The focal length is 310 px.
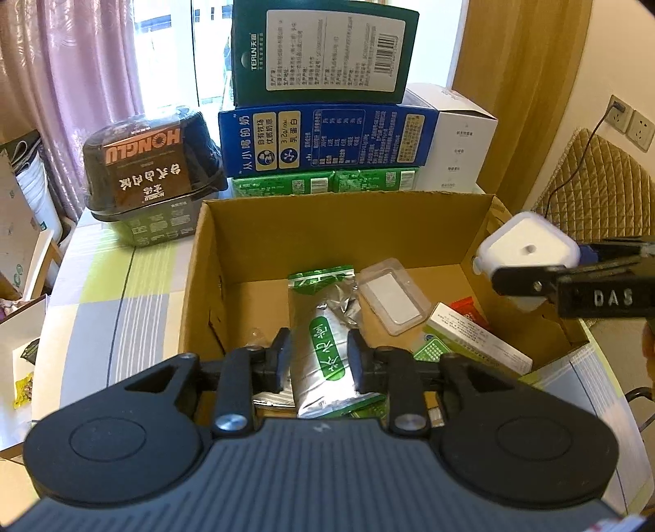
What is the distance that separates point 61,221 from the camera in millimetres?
1122

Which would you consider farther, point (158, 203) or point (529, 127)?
point (529, 127)

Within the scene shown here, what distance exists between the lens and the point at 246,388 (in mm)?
75

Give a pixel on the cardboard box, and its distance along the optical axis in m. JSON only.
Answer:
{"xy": [328, 229], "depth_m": 0.326}

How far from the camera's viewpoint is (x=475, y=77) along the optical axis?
51.8 centimetres

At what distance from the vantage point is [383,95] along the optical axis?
1.057ft

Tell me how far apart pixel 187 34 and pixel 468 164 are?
1.340 metres

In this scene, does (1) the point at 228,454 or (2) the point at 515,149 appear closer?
(1) the point at 228,454

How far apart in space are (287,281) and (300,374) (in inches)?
6.11

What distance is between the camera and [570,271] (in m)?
0.123

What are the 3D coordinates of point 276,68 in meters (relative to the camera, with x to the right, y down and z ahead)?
(-0.048, -0.201, 0.271)

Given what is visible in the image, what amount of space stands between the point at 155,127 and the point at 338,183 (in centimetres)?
24.4

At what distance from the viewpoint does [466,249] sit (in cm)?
39.3

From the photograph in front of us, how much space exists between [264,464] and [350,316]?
0.861ft

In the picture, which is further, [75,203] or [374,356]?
[75,203]

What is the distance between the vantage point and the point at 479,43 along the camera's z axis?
45.6 cm

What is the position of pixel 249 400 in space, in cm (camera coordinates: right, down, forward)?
(-1.8, 3.5, 6.9)

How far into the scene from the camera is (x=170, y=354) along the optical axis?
11.81 inches

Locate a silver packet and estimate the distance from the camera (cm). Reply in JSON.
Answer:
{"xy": [328, 352], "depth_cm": 24.7}
